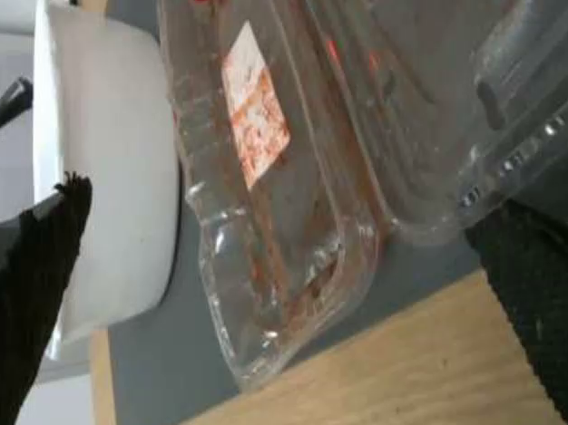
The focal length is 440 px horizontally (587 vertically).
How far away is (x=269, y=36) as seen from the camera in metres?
0.207

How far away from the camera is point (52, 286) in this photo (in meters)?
0.098

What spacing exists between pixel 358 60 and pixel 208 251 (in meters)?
0.097

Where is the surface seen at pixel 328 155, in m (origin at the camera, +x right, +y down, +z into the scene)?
(0.017, -0.016, 0.170)

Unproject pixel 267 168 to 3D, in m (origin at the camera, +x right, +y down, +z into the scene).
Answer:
(-0.008, -0.016, 0.208)

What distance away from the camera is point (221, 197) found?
0.218 meters

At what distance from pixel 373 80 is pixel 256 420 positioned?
0.161 m

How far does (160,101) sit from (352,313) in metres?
0.203

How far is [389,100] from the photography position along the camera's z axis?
157mm

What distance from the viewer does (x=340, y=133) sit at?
0.557 feet

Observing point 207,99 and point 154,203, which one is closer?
point 207,99

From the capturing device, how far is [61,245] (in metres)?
0.104

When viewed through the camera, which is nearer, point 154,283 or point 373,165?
point 373,165

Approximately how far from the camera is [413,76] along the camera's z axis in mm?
149

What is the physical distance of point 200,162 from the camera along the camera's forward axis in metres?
0.225

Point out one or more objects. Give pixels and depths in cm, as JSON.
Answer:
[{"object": "tray", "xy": [366, 94], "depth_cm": 16.3}]

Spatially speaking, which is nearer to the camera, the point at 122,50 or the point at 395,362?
the point at 395,362

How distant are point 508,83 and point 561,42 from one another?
14 mm
